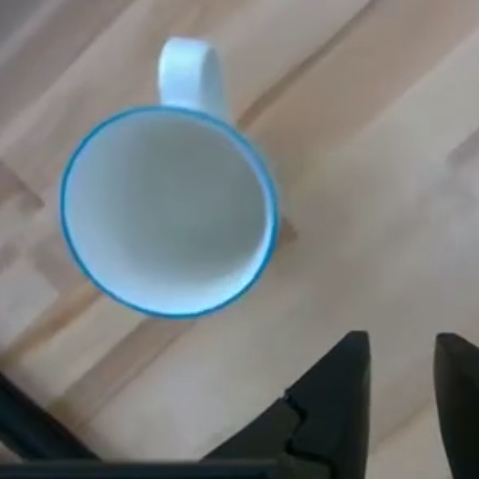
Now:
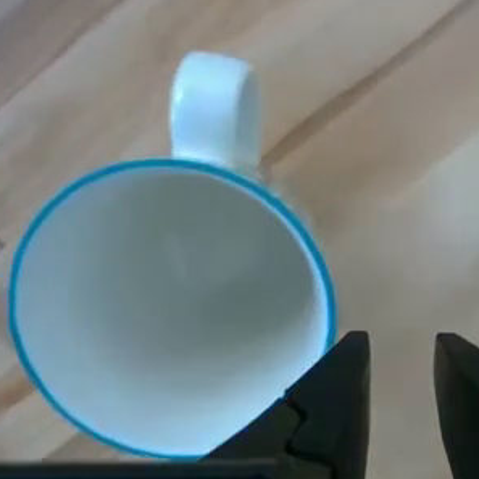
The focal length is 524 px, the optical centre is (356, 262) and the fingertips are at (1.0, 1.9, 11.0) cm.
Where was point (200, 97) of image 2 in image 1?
[177, 65]
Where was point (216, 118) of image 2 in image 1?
[189, 77]
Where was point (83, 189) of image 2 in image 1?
[99, 135]
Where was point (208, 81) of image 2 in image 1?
[182, 54]
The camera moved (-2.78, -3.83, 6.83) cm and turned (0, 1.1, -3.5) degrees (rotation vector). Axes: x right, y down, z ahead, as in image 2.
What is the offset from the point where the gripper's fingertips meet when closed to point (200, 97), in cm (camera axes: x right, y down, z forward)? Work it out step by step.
In image 1: (177, 65)
Lens distortion: small
With the camera's turn undone = (177, 65) rotated by (0, -1.1, 3.5) degrees = (178, 53)
Disparity in y = 53 - 97 = -44 px
Pixels from centre = 53 - 262 = -209 px
Depth = (focal length * move down - pixels from centre * move ahead) / disparity = (524 * (-3.83) - (-209) * 6.83) / (-44) = (-2006.92 - (-1427.47)) / (-44) = -579.45 / (-44) = 13.2 cm
Right of the camera = (x - centre x) * depth / focal length = (200 - 356) * 13.2 / 524 = -3.9 cm
Down from the camera = (y - centre y) * depth / focal length = (97 - 262) * 13.2 / 524 = -4.2 cm
From the fingertips = (right, down, depth) - fingertips = (-3.9, -4.2, 13.2) - (1.0, 1.9, 11.0) = (-4.9, -6.1, 2.2) cm
Would closing now pinch that exact spot? no
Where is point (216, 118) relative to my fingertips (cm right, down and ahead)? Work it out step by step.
In image 1: (189, 77)
Lens distortion: small
With the camera's turn undone = (189, 77) rotated by (0, -1.1, 3.5) degrees = (190, 66)
Disparity in y = 66 - 118 = -52 px
Pixels from centre = 66 - 262 = -196 px
Depth = (focal length * move down - pixels from centre * move ahead) / disparity = (524 * (-3.83) - (-196) * 6.83) / (-52) = (-2006.92 - (-1338.68)) / (-52) = -668.24 / (-52) = 12.9 cm
Right of the camera = (x - centre x) * depth / focal length = (216 - 356) * 12.9 / 524 = -3.4 cm
Down from the camera = (y - centre y) * depth / focal length = (118 - 262) * 12.9 / 524 = -3.5 cm
From the fingertips = (right, down, depth) - fingertips = (-3.4, -3.5, 12.9) - (1.0, 1.9, 11.0) = (-4.4, -5.4, 1.9) cm
Would closing now pinch that exact spot? no
